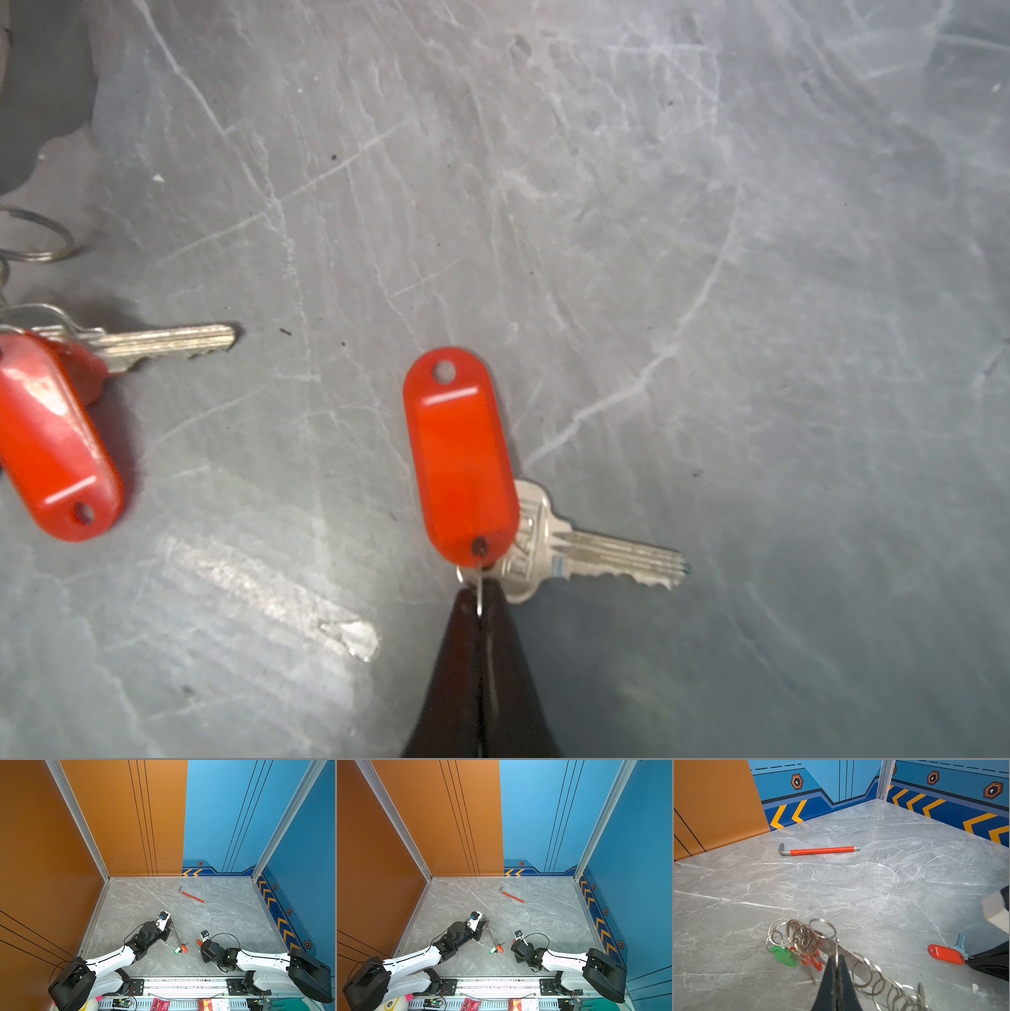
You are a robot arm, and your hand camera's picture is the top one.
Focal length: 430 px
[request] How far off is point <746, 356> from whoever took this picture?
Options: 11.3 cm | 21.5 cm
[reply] 11.3 cm
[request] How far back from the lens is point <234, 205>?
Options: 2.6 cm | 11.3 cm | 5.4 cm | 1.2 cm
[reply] 11.3 cm
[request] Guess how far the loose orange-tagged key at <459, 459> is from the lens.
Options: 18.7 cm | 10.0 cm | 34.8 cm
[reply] 10.0 cm
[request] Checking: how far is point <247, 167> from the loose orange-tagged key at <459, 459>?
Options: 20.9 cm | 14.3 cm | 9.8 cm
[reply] 9.8 cm
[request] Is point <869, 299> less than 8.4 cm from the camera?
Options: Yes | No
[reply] No
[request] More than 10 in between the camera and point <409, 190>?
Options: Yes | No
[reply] No
